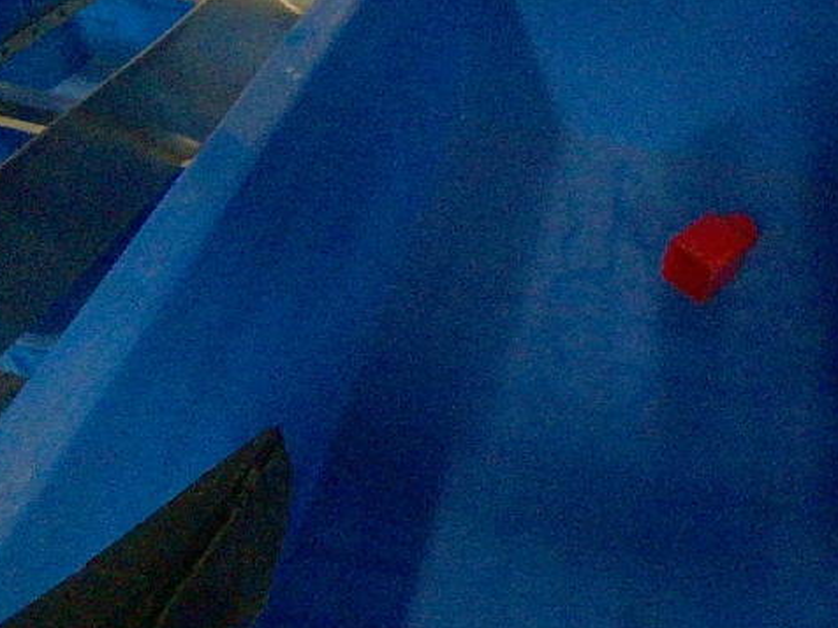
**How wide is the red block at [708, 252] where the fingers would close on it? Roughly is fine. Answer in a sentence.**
To grasp the red block at [708, 252], the gripper must open about 6cm.

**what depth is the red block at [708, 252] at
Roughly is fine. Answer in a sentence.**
From the viewpoint of this photo, the red block at [708, 252] is 40cm away.

